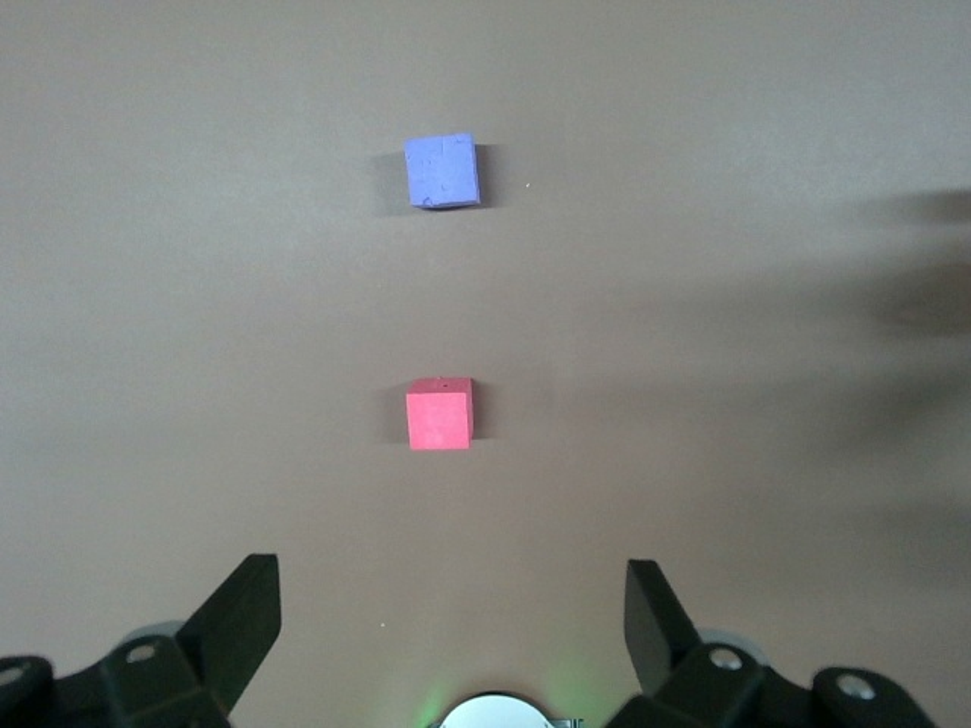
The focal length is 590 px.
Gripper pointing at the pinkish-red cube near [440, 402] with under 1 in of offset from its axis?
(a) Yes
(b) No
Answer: (b)
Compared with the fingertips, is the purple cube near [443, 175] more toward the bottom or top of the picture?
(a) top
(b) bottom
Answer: (a)
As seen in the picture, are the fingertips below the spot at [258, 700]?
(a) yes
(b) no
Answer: (b)
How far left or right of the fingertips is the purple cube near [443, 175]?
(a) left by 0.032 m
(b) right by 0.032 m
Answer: (a)
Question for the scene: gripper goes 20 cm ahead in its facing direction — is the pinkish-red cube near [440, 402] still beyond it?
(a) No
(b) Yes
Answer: (b)
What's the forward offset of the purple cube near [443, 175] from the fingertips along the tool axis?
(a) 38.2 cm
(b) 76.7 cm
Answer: (a)
